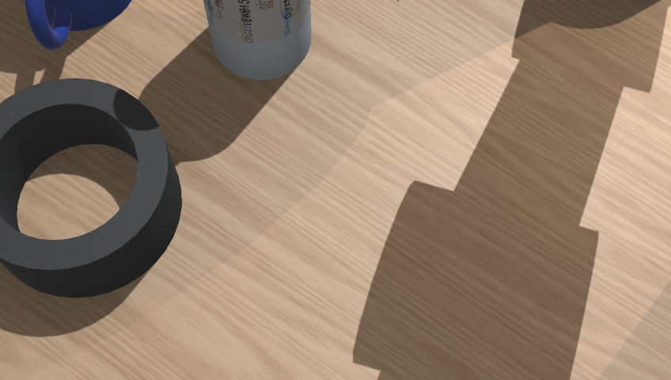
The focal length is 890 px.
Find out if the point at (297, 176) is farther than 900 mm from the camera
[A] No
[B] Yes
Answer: [A]
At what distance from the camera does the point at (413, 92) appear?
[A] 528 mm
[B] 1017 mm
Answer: [A]
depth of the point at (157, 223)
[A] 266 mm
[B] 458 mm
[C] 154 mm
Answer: [B]
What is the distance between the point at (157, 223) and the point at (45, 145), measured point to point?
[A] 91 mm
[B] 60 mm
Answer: [A]
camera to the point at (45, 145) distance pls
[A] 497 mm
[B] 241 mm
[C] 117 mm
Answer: [A]
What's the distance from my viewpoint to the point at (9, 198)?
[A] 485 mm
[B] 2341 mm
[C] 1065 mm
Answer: [A]
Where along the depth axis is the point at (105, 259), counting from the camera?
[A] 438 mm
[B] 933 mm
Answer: [A]
